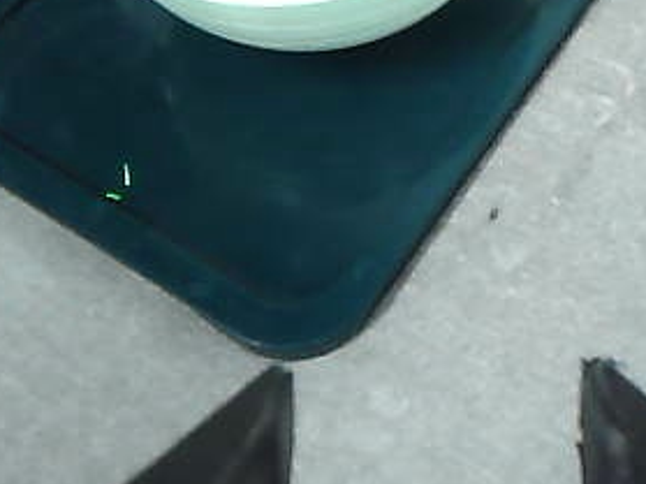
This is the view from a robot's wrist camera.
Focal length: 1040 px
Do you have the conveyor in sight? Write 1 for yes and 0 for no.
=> 0
